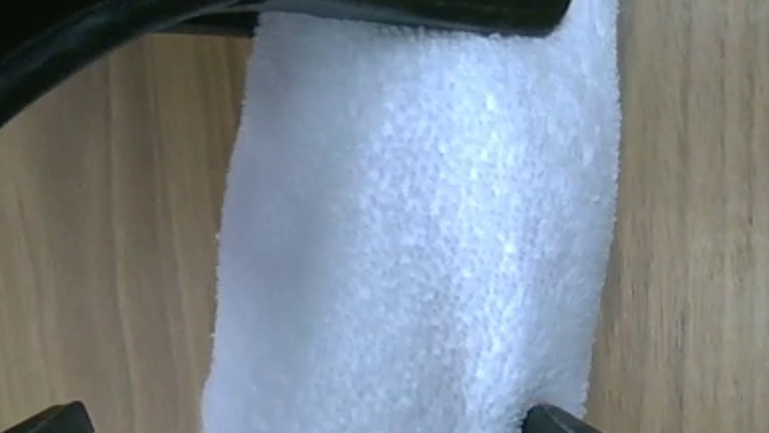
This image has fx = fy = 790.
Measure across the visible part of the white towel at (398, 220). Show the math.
Physical size ≈ 7.4 cm
Endpoints: (223, 203), (608, 242)
Size in pixels = sqrt((608 - 223)^2 + (242 - 203)^2) = 387 px
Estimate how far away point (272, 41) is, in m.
0.138
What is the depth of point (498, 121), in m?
0.132
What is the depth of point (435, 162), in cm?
13.2
